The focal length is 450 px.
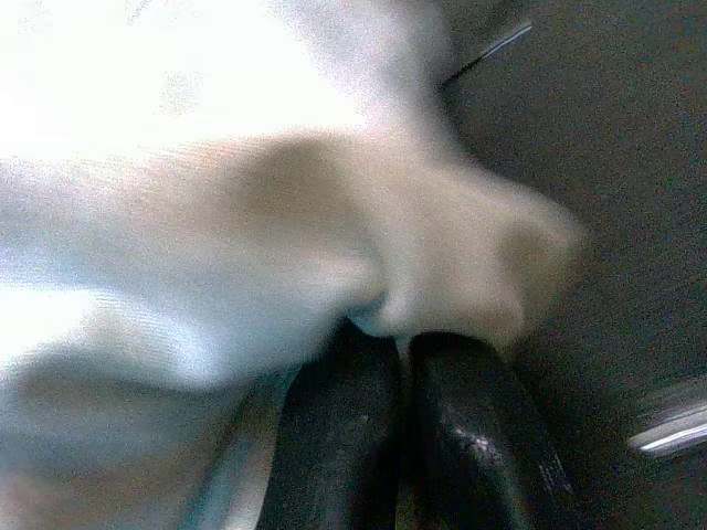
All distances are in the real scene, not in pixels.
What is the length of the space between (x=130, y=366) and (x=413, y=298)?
1.56 inches

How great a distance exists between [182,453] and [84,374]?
0.021 metres

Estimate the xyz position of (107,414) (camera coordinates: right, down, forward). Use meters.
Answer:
(-0.035, 0.022, 0.064)

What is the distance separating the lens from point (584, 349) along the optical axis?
6.16 inches

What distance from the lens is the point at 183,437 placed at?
0.233 ft

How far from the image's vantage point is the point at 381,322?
63 mm

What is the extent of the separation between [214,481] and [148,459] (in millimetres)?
14

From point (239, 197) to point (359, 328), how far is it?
0.079ft

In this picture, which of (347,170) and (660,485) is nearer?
(347,170)

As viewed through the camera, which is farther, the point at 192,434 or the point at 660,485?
the point at 660,485

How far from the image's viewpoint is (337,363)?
0.204 feet

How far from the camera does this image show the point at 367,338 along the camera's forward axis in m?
0.064

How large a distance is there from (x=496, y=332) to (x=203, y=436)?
50 mm

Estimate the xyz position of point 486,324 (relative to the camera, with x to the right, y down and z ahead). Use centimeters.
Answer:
(1.9, 0.9, 6.7)

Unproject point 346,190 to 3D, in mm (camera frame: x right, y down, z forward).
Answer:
(-1, -10, 60)

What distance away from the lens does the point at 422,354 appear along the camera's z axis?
2.54 inches

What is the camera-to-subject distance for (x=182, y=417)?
0.225 feet

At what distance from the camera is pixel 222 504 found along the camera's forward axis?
8.0 centimetres

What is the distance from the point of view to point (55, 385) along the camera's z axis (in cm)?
6.2

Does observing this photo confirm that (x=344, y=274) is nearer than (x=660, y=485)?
Yes
